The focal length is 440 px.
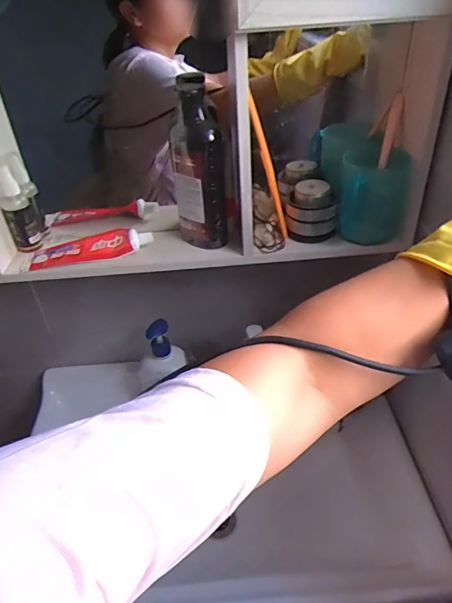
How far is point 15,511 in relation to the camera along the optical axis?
167 millimetres

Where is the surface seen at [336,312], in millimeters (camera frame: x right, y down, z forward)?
(73, 7, 291)

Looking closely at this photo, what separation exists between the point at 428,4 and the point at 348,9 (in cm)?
7.5

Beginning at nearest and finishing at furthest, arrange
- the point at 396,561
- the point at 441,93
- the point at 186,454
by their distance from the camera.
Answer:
the point at 186,454 < the point at 441,93 < the point at 396,561

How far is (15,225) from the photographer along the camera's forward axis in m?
0.62

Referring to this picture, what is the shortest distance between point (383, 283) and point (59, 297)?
51.4 cm

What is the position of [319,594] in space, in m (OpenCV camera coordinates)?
(0.116, 0.362, 0.546)

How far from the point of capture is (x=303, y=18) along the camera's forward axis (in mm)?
412

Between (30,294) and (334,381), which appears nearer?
(334,381)

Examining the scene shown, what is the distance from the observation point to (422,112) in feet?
1.71

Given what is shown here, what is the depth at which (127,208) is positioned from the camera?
2.251 feet

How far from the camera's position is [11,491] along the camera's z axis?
0.566ft

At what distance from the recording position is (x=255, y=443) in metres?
0.25

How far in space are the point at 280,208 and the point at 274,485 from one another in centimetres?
48.6

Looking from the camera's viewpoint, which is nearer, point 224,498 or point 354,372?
point 224,498

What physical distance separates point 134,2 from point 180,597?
46.60 inches

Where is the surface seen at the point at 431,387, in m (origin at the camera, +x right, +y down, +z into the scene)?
(0.323, 0.135, 0.698)

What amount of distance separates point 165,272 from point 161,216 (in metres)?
0.13

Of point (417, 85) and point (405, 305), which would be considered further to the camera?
point (417, 85)

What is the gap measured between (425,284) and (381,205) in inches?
12.51

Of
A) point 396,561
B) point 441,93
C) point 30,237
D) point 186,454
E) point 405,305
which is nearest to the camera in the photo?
point 186,454

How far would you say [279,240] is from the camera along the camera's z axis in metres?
0.61

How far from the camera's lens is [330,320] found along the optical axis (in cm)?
29.0
